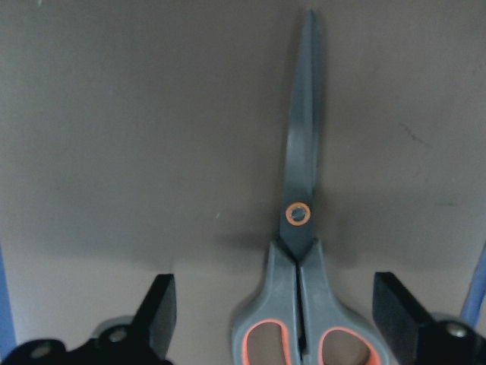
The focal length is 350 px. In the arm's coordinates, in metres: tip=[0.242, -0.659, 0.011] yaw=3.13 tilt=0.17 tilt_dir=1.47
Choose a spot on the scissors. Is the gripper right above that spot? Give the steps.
Scissors: at (296, 288)
Spot straight below the gripper: (271, 301)
Error right in the picture ~ 0.013 m
Error up in the picture ~ 0.005 m
Picture right, in the arm's axes = (cos(yaw), sin(yaw)) = (cos(3.13), sin(3.13)) = (-1.000, 0.012)
Picture up, in the arm's axes = (-sin(yaw), cos(yaw)) = (-0.012, -1.000)
Move = error right * picture right + error up * picture up = 0.013 * (-1.000, 0.012) + 0.005 * (-0.012, -1.000) = (-0.013, -0.005) m
Goal = tip + move = (0.242, -0.659) + (-0.013, -0.005) = (0.229, -0.664) m
Distance to move = sqrt((-0.013)**2 + (-0.005)**2) = 0.014 m
Lined up (within 0.02 m)? 0.014 < 0.02, so yes
